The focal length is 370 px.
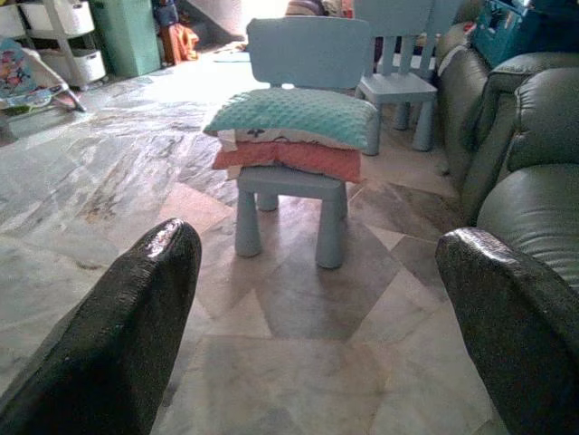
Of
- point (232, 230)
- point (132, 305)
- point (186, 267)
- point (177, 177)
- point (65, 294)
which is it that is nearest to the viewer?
point (132, 305)

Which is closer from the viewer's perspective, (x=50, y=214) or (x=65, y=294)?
(x=65, y=294)

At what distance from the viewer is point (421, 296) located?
1.110m

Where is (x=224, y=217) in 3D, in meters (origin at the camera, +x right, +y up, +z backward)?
(-0.251, -0.025, -1.432)

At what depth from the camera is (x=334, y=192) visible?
1043mm

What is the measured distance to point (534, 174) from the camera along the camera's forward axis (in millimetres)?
776

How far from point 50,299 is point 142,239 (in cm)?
126.3

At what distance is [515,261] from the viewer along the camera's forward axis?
0.077 meters

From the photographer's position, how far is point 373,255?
4.120 ft

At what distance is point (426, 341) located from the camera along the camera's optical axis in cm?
98.9

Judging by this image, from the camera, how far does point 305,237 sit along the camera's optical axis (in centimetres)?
132.7

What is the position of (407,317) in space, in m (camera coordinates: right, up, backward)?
(0.335, -0.305, -1.050)

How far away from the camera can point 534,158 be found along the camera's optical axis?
79.3cm

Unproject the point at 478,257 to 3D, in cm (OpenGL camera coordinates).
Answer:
(4.3, -1.1, -8.4)

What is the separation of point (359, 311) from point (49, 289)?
3.123ft

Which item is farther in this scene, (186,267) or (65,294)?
(65,294)

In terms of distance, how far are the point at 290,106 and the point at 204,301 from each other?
61.7 cm

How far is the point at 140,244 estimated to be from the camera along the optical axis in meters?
0.084

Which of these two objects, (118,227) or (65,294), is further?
(118,227)

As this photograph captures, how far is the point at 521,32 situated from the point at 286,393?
3.885 ft

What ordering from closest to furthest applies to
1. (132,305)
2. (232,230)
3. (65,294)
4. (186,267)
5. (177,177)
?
(132,305) → (186,267) → (65,294) → (232,230) → (177,177)

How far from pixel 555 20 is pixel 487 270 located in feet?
4.234

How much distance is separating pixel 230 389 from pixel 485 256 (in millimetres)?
926
